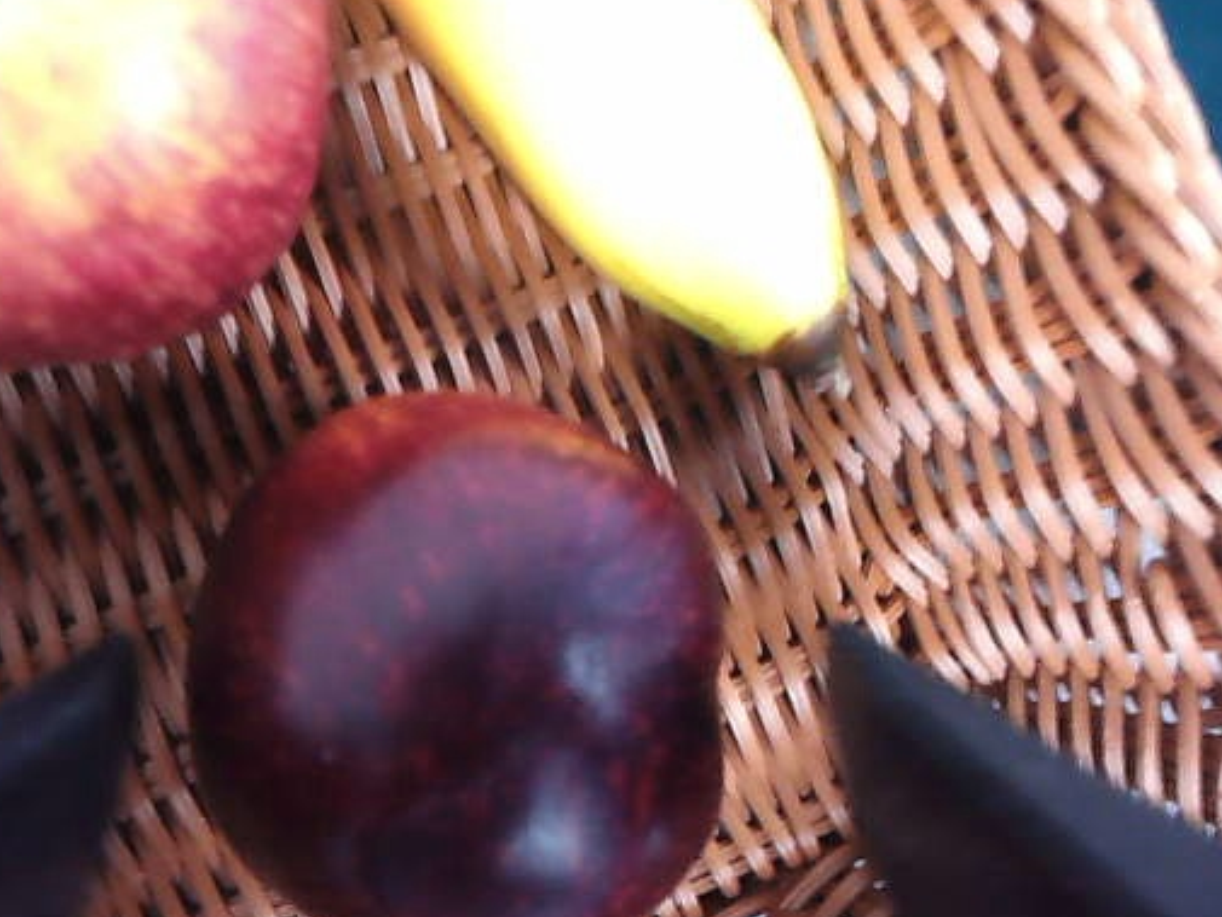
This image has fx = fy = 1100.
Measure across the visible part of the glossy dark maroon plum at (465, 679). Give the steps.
True size ≈ 5.3 cm
Edge pixels: (189, 679), (715, 679)
Apparent size = 715 - 189 = 526 px
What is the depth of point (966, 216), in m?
0.138
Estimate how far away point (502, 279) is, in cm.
16.5
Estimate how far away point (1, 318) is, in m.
0.106
